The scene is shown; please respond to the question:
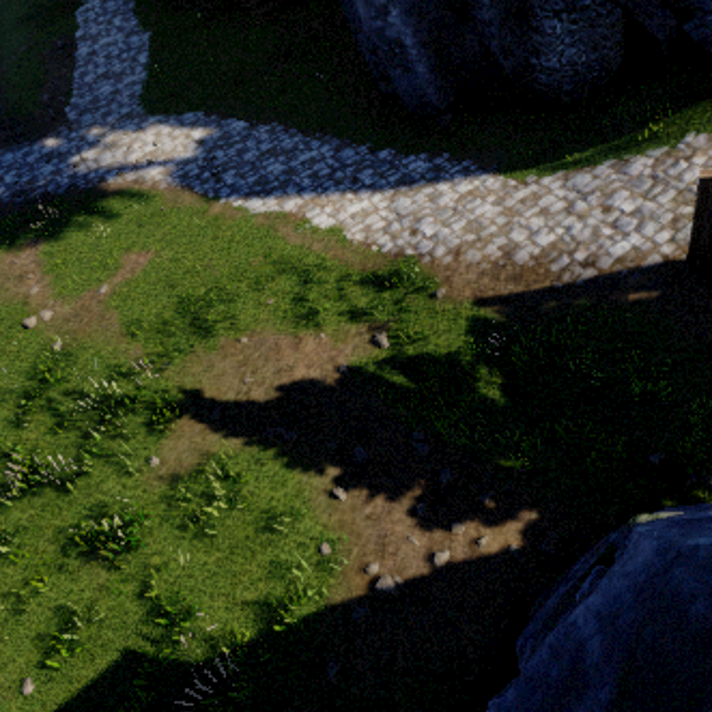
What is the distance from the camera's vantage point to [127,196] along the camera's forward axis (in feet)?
60.7

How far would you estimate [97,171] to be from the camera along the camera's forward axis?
64.5 ft

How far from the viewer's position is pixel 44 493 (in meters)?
13.1

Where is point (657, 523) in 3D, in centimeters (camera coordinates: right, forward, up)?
(310, 752, -167)

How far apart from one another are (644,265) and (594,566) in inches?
229

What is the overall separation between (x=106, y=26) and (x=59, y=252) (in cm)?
1141

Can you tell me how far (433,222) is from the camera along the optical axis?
1476cm

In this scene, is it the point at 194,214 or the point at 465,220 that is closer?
the point at 465,220

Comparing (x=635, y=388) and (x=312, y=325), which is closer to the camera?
(x=635, y=388)

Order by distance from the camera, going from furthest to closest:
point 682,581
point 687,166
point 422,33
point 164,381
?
point 422,33
point 164,381
point 687,166
point 682,581

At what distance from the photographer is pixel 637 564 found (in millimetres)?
6839

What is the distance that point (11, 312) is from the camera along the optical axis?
16.7 m

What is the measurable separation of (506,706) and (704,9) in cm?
1176

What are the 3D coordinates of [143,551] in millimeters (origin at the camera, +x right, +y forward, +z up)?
(-3561, 11923, -3150)

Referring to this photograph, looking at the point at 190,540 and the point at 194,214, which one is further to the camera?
the point at 194,214

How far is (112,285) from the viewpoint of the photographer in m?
16.4

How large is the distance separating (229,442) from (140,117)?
42.8 ft

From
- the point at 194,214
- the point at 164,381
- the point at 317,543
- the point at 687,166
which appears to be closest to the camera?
the point at 317,543

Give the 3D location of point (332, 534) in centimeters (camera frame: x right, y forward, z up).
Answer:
(-40, 1136, -272)

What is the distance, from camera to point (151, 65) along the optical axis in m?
22.3

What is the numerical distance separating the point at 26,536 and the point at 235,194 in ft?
30.2

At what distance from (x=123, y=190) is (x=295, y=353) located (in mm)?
8532

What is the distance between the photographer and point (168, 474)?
1270 cm
